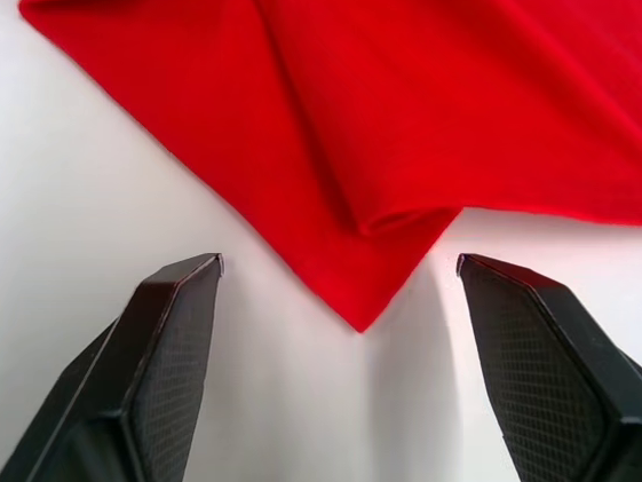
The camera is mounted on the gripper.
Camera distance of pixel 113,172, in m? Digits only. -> 0.113
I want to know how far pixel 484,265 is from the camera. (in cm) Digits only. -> 9.0
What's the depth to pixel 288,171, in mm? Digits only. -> 112
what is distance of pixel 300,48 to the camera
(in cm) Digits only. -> 11.4
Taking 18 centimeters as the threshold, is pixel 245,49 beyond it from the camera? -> No.
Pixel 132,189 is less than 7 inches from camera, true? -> Yes.
